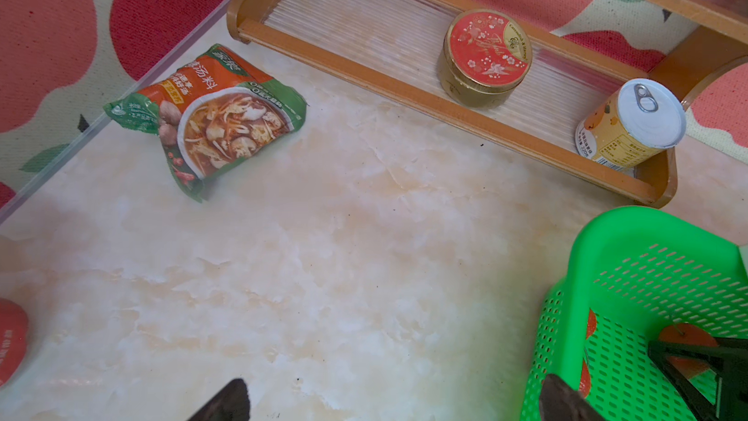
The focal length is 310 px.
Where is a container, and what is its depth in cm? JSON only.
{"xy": [485, 58], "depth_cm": 33.0}
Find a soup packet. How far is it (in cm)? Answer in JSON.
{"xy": [217, 109], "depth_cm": 28.5}
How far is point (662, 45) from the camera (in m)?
0.373
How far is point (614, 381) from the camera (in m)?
0.266
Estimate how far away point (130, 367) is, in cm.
22.2
